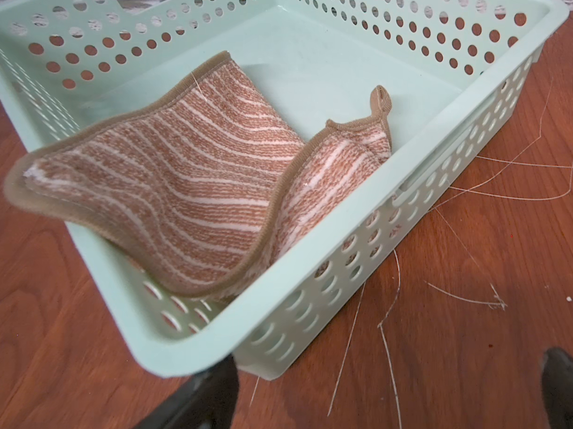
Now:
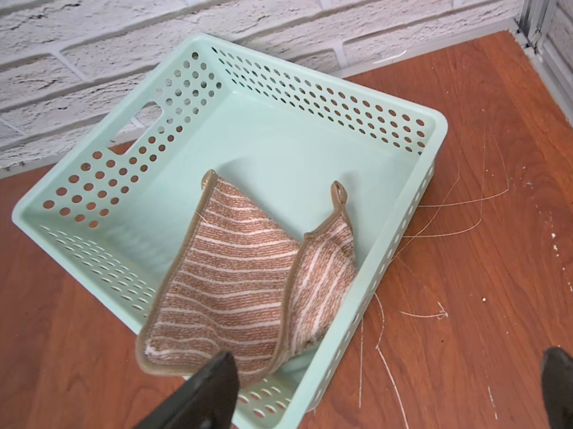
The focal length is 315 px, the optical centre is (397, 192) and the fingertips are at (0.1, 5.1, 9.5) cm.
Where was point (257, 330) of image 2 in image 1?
[226, 233]
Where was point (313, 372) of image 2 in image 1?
[269, 284]
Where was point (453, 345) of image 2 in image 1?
[509, 358]
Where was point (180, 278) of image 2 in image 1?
[138, 126]
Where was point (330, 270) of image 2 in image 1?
[356, 173]
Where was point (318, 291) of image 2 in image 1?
[331, 196]
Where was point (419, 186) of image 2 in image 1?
[492, 91]
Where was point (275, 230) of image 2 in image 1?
[287, 130]
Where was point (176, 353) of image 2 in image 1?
[80, 190]
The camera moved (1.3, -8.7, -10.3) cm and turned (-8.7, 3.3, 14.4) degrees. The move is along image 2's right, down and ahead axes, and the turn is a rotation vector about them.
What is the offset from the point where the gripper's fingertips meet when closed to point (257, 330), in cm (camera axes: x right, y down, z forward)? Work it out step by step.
Match in image 1: (226, 233)
Lens distortion: small, but non-square pixels can throw off triangulation
Estimated depth: about 27.2 cm
Right of the camera: about -12.2 cm
Down from the camera: about 11.1 cm
From the fingertips = (right, down, depth) - fingertips = (-12.2, 11.1, 27.2) - (0.1, 5.1, 9.5) = (-12.3, 6.0, 17.7) cm
Between the fingers? no
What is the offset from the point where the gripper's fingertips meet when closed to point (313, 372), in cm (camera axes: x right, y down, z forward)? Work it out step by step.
Match in image 1: (269, 284)
Lens distortion: small, but non-square pixels can throw off triangulation
Estimated depth: about 21.1 cm
Right of the camera: about -5.6 cm
Down from the camera: about 11.3 cm
From the fingertips = (right, down, depth) - fingertips = (-5.6, 11.3, 21.1) - (0.1, 5.1, 9.5) = (-5.7, 6.2, 11.6) cm
Between the fingers? no
